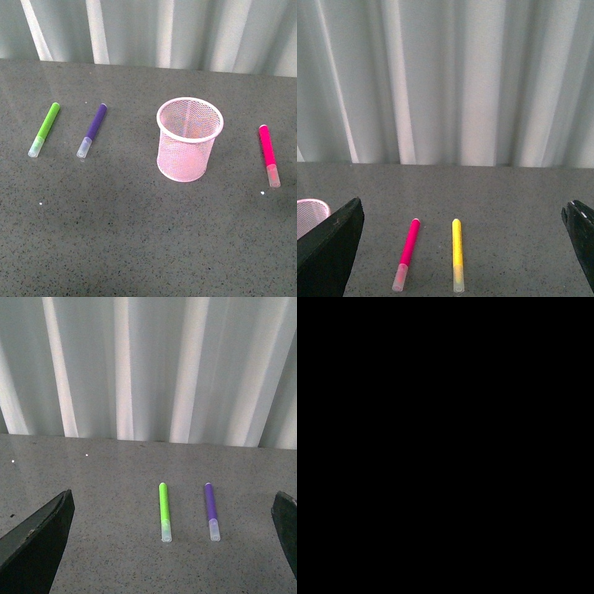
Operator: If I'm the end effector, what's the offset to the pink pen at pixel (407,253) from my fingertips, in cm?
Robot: left by 6.1 cm; down by 27.1 cm; forward by 18.4 cm
